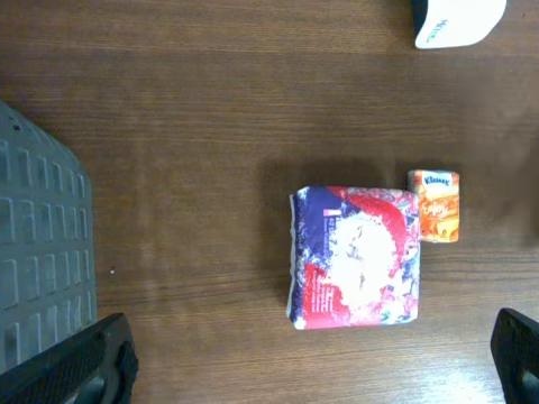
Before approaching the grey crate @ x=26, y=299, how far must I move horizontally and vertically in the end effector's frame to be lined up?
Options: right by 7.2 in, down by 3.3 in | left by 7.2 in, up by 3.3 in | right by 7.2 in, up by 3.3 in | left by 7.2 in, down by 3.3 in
left by 7.2 in, down by 3.3 in
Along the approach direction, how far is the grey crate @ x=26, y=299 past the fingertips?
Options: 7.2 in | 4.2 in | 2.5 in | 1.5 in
4.2 in
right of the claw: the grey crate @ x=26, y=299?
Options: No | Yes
No
